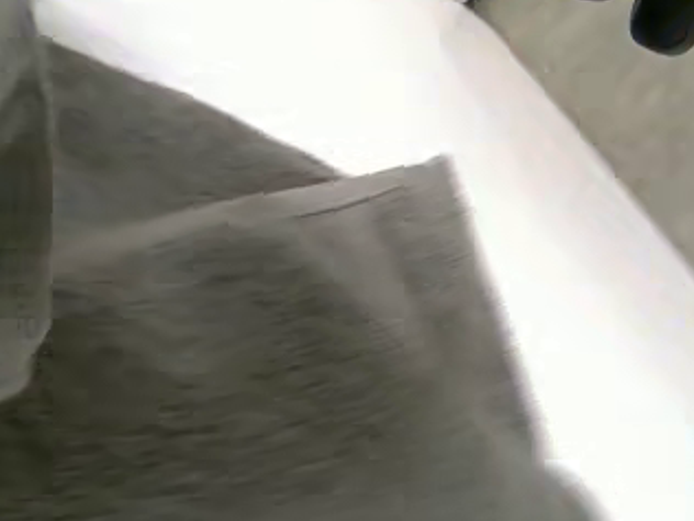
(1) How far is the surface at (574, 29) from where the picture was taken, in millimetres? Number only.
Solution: 844
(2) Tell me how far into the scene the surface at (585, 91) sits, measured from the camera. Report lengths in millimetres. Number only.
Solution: 817
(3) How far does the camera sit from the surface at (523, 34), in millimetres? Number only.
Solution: 894
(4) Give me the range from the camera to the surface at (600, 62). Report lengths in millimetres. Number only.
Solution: 809
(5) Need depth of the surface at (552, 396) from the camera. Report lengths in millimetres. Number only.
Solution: 413
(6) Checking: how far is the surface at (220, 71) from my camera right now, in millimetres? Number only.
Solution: 461
